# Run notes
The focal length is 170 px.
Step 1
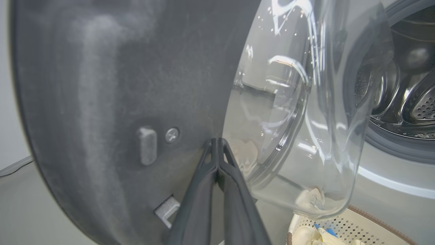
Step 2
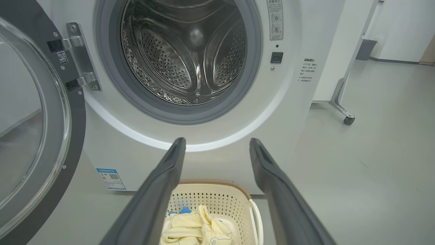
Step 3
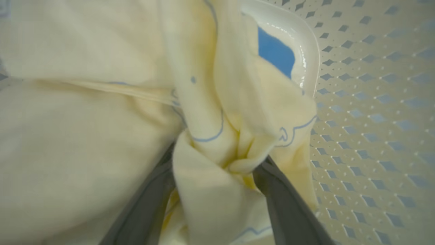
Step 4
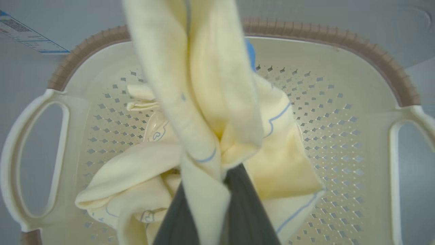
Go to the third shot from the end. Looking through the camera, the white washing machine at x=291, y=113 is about 38 centimeters away.
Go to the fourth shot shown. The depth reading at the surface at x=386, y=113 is 13 centimeters.
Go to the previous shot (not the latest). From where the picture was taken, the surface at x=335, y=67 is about 12 centimeters away.
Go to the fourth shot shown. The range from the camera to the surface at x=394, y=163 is 12 centimeters.
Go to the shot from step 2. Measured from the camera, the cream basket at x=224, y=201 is 49 centimeters away.
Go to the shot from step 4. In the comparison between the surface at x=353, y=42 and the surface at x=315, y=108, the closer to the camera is the surface at x=353, y=42.
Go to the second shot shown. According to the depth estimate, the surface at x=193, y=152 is 46 centimeters from the camera.
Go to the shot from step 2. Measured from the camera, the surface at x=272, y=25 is 30 centimeters away.
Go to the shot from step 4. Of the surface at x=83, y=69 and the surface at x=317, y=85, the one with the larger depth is the surface at x=317, y=85.
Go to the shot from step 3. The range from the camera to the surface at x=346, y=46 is 11 centimeters.
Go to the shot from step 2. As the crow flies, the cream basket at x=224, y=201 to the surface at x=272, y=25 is 46 centimeters.
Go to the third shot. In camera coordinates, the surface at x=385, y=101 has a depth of 9 centimeters.
